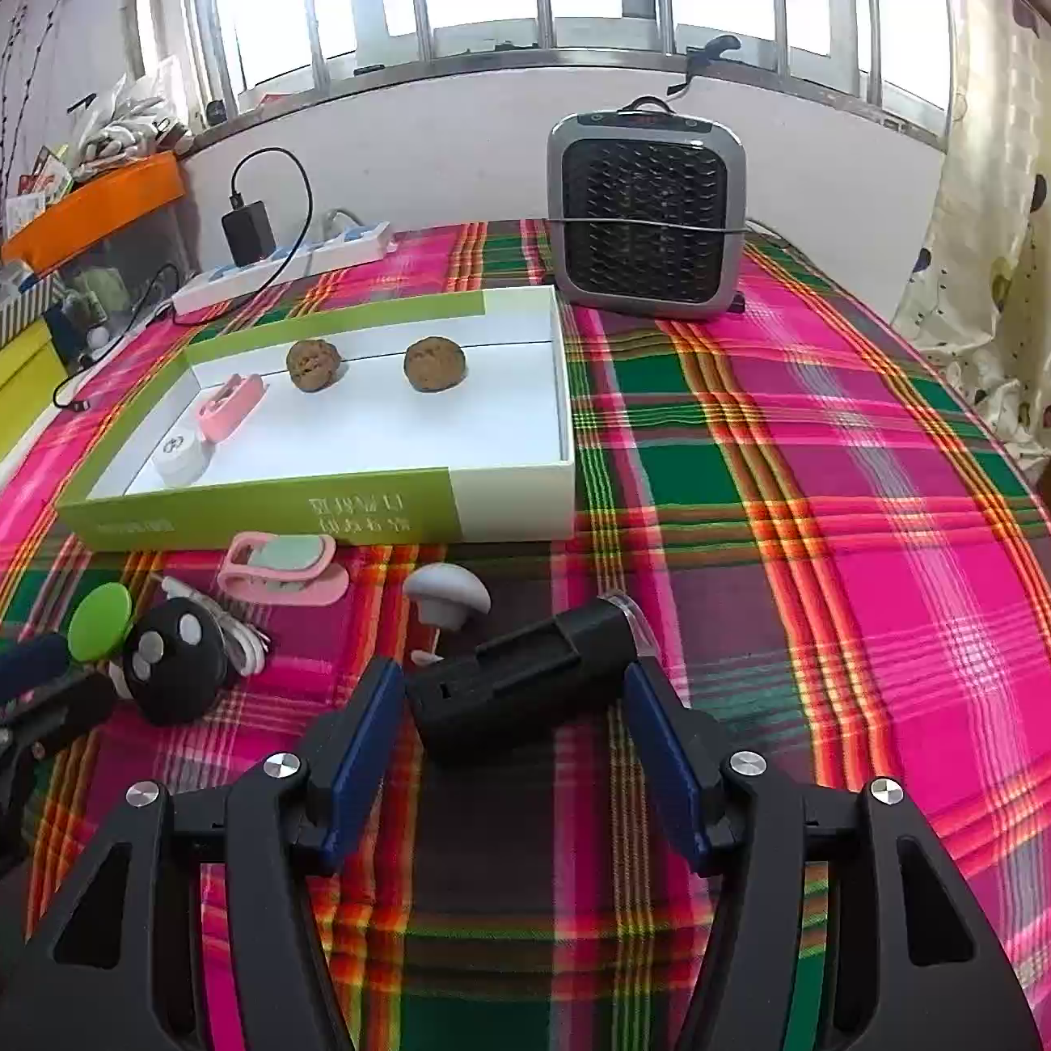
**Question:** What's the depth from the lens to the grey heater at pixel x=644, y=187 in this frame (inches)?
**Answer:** about 8.5 in

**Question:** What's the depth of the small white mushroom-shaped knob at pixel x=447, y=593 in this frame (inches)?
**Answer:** about 5.4 in

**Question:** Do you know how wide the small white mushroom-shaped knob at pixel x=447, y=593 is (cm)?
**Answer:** about 1.9 cm

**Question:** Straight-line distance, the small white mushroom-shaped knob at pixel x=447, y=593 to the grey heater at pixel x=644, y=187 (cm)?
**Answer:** about 24.0 cm

